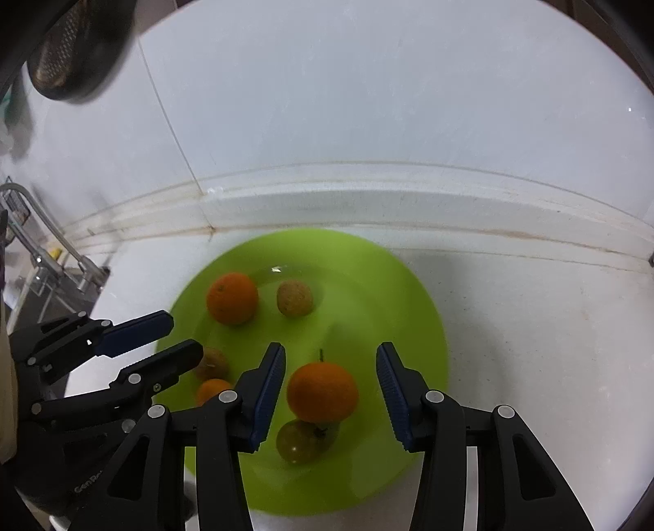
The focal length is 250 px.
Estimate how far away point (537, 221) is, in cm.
19.1
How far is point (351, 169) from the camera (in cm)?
20.6
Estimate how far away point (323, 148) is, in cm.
19.3
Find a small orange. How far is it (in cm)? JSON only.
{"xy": [232, 297], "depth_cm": 17.0}
